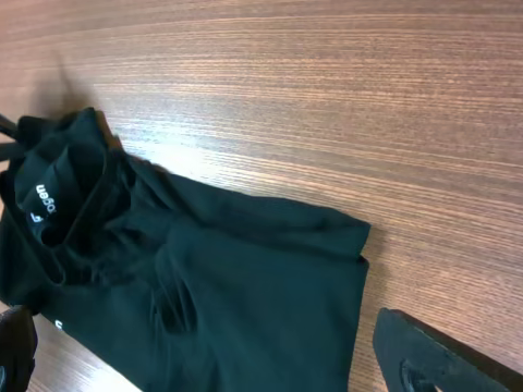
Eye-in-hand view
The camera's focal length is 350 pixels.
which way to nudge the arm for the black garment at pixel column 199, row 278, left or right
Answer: left
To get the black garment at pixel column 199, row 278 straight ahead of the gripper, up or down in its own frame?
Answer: down
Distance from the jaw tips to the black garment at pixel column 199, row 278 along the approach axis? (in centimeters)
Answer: 14.6
